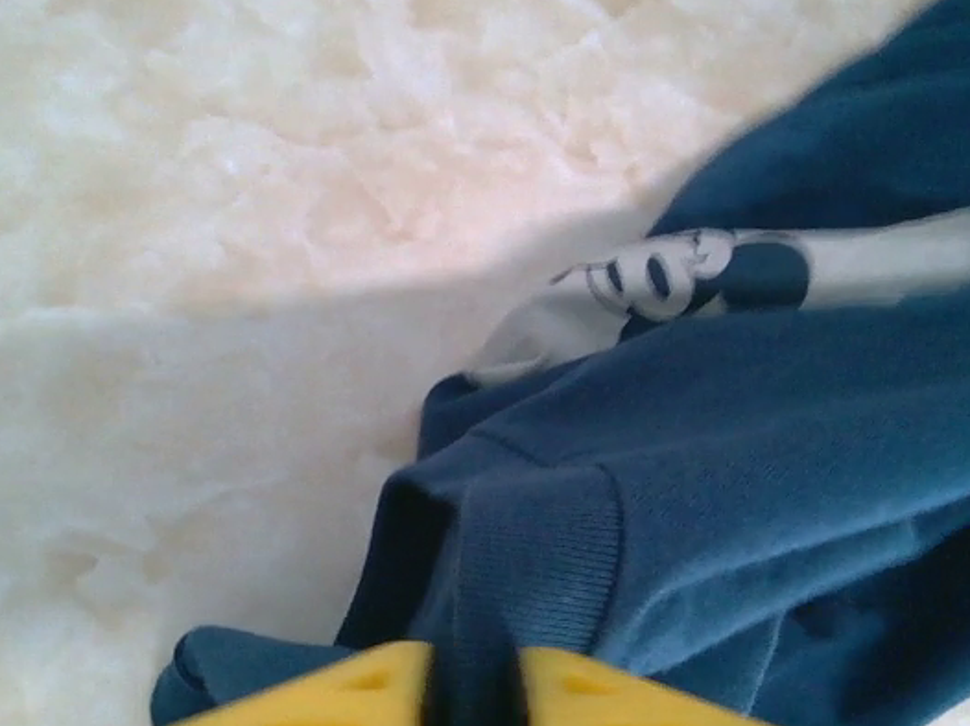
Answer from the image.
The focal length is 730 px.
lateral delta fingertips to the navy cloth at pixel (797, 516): Right 5.0 cm.
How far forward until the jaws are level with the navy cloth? 2.5 cm.
